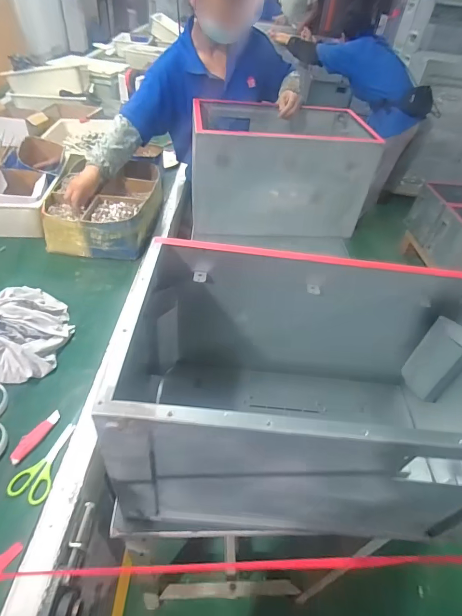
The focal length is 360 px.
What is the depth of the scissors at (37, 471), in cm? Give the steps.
Opposite edges: (69, 423), (36, 506)
Physical size across the view ≈ 14.7 cm
Size in the image = √((69 − 36)² + (506 − 423)²) = 89 px
Distance from the camera = focal length × physical size ÷ size in the image = 360 × 14.7 ÷ 89 = 59.5 cm
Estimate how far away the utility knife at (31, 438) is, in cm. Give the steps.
Opposite edges: (59, 412), (10, 461)
Physical size across the view ≈ 12.0 cm
Size in the image = √((59 − 10)² + (461 − 412)²) = 69 px
Distance from the camera = focal length × physical size ÷ size in the image = 360 × 12.0 ÷ 69 = 62.6 cm
